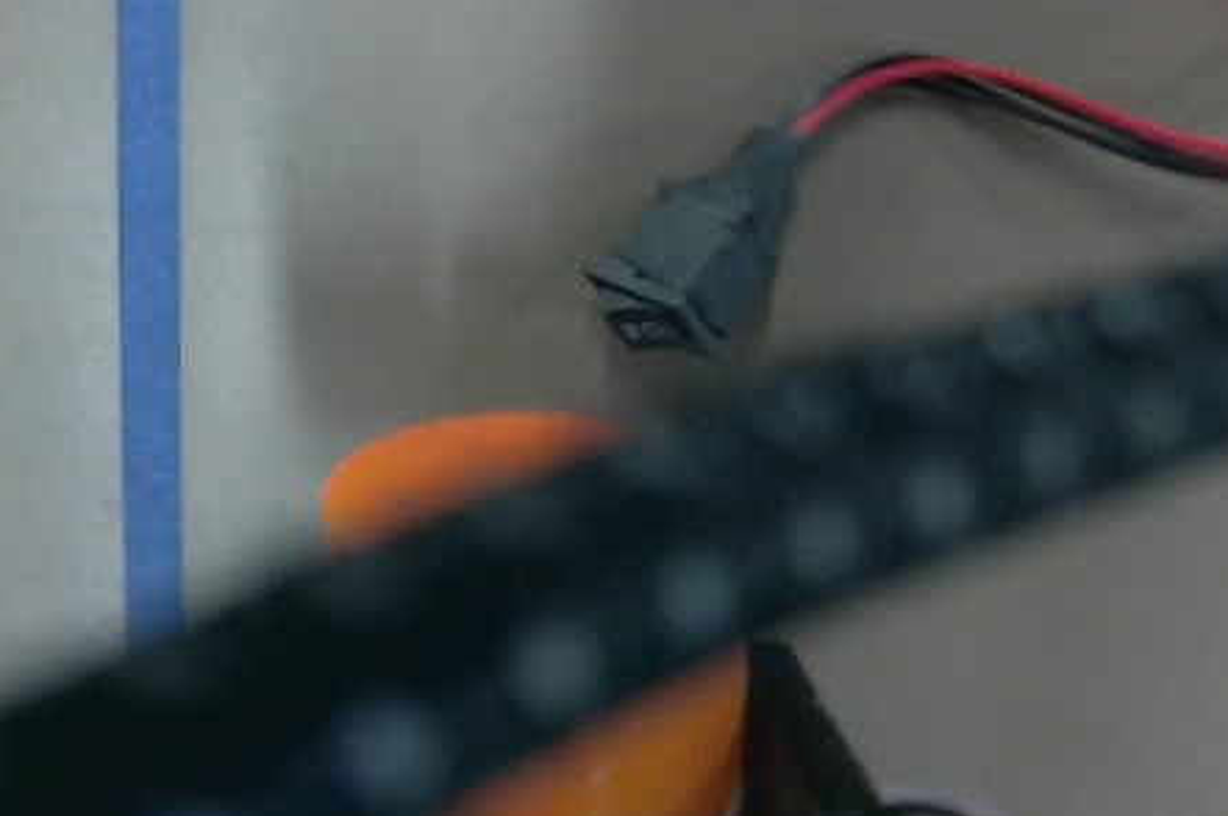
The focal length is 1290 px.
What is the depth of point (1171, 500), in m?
0.217
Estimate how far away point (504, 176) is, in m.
0.208
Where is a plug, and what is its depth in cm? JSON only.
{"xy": [687, 276], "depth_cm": 18.8}
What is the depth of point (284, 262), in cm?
21.1
